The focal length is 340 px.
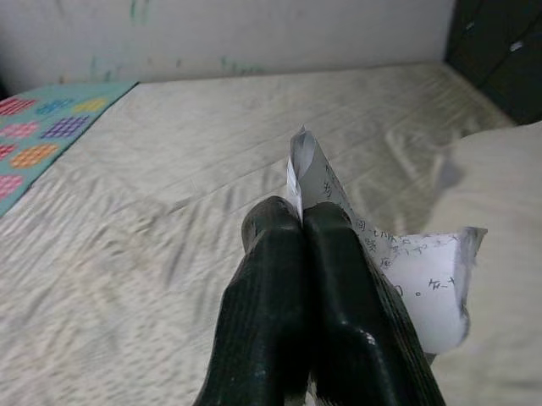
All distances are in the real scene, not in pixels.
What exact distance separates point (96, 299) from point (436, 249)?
57.2cm

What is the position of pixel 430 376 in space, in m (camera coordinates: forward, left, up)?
(0.063, -0.029, -0.032)

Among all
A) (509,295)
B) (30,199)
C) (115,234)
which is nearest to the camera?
(509,295)

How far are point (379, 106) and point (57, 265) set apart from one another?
894 millimetres

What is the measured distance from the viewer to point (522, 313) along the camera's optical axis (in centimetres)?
33.2

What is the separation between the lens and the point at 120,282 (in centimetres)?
58.1

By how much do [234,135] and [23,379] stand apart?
0.680m

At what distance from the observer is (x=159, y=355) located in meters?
0.473

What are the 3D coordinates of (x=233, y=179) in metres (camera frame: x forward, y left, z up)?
(0.788, 0.086, 0.047)

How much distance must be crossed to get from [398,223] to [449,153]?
0.535 feet

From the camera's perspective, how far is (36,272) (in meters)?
0.621

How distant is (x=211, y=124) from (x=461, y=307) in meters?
0.967

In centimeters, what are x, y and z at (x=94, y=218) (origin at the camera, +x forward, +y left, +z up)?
(72.7, 37.5, -3.9)

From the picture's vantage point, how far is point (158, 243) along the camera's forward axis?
0.647 metres

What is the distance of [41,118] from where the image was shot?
115.8 cm

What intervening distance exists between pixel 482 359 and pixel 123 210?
2.216 ft

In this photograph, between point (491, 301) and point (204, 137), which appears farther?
point (204, 137)

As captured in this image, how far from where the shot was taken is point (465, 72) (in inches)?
41.66

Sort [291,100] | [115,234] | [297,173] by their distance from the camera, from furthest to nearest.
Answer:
[291,100] > [115,234] > [297,173]

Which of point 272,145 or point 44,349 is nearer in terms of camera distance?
point 44,349

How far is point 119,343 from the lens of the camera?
49.3 cm

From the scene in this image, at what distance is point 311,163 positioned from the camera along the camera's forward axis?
110 millimetres
